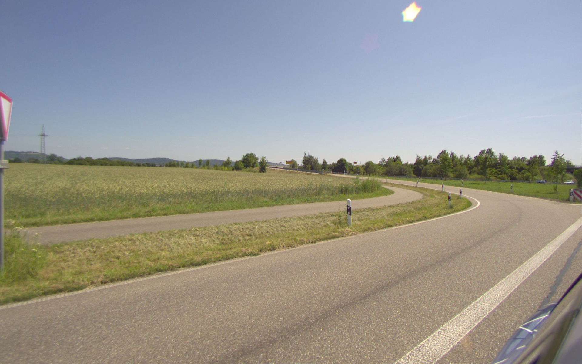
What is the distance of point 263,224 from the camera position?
9904 mm

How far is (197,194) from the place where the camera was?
1516 centimetres

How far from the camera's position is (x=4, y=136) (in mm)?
5213

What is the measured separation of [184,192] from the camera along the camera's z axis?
48.7 ft

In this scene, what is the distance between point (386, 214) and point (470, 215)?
137 inches

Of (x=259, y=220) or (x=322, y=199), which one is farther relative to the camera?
(x=322, y=199)

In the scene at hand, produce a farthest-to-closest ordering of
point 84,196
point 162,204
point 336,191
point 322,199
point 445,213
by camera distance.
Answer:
point 336,191, point 322,199, point 445,213, point 162,204, point 84,196

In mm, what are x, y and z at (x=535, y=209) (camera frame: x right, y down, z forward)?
(13300, 1608, 16103)

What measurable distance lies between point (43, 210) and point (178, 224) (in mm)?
4819

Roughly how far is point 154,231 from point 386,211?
10995mm

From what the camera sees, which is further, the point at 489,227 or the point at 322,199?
the point at 322,199

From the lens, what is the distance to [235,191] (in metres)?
16.7

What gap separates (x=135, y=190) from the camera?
46.5 ft

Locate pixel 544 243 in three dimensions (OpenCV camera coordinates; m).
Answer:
(6.21, 1.50, 7.27)

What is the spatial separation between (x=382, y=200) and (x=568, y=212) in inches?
363

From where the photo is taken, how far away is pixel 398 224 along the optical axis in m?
10.3

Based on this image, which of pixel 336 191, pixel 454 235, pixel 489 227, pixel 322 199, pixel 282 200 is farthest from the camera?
pixel 336 191

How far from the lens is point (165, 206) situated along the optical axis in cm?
1220

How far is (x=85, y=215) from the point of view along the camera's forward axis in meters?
10.5

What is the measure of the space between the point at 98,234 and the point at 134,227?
45.8 inches

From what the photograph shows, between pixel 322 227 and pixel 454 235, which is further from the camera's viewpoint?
pixel 322 227

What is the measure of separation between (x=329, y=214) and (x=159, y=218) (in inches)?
257

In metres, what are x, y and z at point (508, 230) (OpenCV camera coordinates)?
(6.73, 1.51, 9.16)
